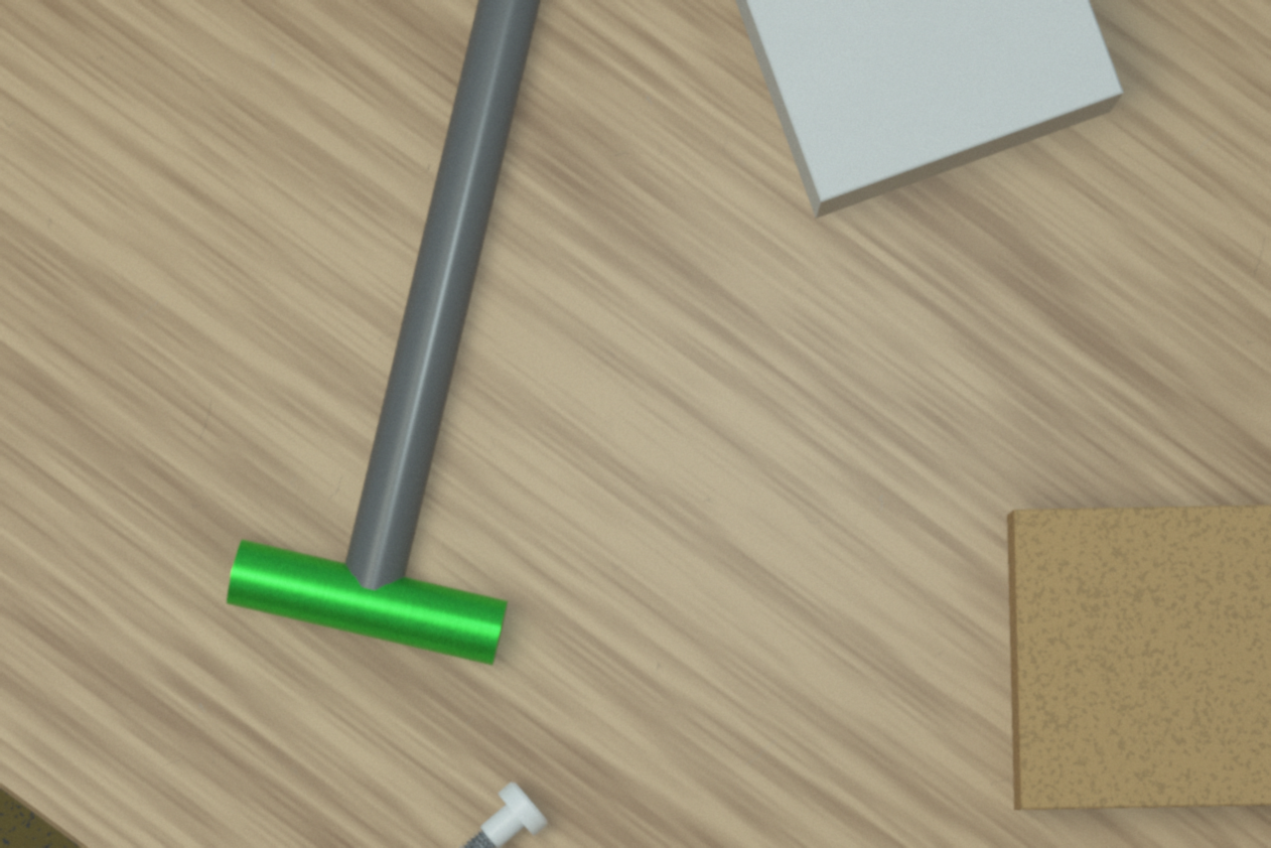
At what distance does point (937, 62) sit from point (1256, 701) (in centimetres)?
28.4

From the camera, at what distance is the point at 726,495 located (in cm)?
206.0

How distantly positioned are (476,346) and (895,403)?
0.565 feet

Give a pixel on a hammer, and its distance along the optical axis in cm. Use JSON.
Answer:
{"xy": [416, 392], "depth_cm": 203.7}

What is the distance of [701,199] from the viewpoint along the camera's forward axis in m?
2.069

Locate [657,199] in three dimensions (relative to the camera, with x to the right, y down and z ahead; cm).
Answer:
(0.9, -9.2, 206.9)

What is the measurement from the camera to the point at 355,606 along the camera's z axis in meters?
2.029

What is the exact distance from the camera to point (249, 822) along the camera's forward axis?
6.721ft

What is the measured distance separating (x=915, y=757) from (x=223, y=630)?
28.5 centimetres

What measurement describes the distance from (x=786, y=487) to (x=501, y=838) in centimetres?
18.4

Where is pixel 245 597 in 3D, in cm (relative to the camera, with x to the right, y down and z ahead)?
(-15.6, 6.9, 203.3)

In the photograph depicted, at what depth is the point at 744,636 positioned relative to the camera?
80.91 inches

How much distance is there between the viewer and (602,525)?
81.05 inches

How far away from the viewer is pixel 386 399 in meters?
2.043

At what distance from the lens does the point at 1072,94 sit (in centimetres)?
201.6
